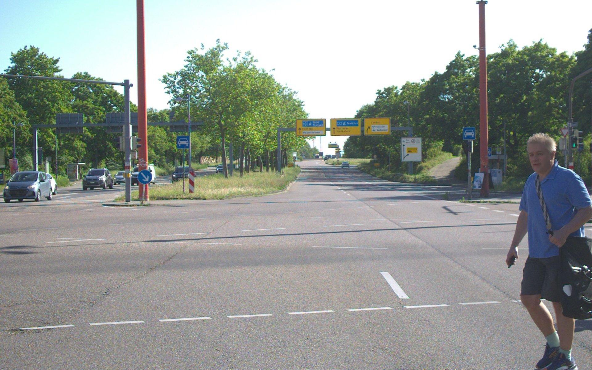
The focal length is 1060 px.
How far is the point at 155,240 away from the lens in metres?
22.2

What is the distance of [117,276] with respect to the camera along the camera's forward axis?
14945mm

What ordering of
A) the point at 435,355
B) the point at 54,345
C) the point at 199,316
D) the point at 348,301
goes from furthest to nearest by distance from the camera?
the point at 348,301 > the point at 199,316 > the point at 54,345 > the point at 435,355

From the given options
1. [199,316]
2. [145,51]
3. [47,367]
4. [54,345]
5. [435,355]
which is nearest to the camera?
[47,367]

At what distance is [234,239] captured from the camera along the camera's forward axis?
73.3 ft

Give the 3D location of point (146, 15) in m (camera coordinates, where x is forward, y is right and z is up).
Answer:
(47.96, -6.69, 7.47)

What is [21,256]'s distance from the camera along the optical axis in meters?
18.2

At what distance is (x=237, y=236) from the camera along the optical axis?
76.0 ft

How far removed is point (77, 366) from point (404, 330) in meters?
3.36

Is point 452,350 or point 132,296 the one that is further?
point 132,296

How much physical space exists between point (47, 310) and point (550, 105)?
214ft

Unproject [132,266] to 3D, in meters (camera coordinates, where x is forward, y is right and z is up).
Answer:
(16.46, -2.52, -1.32)

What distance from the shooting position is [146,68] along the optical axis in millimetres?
47730

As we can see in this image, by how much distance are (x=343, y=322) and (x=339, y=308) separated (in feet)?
3.48

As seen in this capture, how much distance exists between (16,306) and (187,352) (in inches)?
138

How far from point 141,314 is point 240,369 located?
3.34 m

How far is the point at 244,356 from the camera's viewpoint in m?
8.90

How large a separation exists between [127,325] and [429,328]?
3.02m

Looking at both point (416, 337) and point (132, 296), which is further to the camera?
point (132, 296)

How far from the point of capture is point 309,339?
9.73 meters

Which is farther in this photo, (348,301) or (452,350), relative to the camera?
(348,301)

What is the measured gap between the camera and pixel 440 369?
27.0 ft

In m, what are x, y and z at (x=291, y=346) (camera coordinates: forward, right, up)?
(9.37, -0.02, -1.46)
